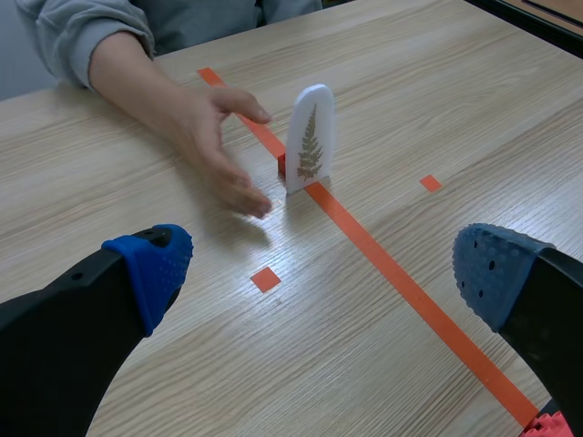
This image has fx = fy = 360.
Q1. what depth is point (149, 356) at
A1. Around 28.1 centimetres

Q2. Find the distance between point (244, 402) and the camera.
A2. Around 26.6 centimetres

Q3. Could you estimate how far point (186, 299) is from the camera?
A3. Around 30.9 centimetres

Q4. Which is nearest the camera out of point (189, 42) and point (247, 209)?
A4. Point (247, 209)

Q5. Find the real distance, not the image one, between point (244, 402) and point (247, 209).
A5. Around 16.6 centimetres

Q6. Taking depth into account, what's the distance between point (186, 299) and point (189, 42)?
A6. Around 47.6 centimetres

